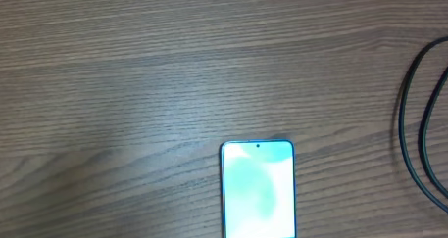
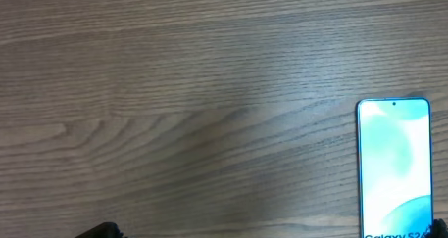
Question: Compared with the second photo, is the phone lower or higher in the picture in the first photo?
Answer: lower

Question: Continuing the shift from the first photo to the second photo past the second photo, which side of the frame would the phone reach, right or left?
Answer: right

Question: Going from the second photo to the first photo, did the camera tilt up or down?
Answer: up

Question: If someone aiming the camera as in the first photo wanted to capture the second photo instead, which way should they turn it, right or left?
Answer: left

